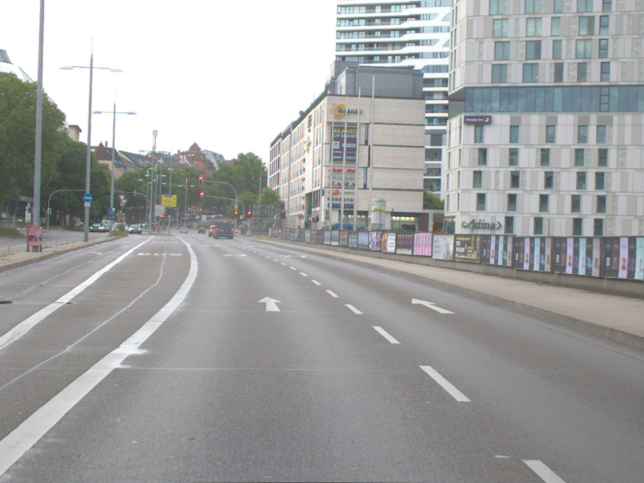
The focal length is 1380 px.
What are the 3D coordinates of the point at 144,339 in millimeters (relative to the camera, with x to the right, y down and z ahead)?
(-2469, 1348, 19162)

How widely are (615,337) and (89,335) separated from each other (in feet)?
24.9

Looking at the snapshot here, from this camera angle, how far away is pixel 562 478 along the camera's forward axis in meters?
8.78

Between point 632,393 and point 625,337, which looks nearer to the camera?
point 632,393

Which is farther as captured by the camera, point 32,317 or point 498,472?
point 32,317

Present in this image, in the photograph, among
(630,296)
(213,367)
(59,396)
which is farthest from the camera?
(630,296)

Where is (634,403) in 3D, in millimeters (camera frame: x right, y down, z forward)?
(2912, 1495, 12895)

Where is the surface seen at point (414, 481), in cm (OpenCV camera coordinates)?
(58, 150, 867)

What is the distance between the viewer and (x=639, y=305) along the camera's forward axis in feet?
89.9

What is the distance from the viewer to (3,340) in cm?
1850

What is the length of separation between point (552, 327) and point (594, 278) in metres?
8.72

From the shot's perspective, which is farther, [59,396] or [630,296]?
[630,296]

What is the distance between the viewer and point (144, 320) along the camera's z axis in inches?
898

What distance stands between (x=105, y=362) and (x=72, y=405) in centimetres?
396

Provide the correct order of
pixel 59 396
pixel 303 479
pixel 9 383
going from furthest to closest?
1. pixel 9 383
2. pixel 59 396
3. pixel 303 479

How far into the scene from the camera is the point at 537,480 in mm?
8787

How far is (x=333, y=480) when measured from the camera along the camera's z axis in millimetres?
8616

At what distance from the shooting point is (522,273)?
38.8m

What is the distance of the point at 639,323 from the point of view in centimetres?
2215

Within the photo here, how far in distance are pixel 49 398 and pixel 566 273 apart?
23.3m

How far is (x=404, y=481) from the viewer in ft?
28.5

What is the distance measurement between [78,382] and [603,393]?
204 inches

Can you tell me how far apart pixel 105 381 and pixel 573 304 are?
15.6 m
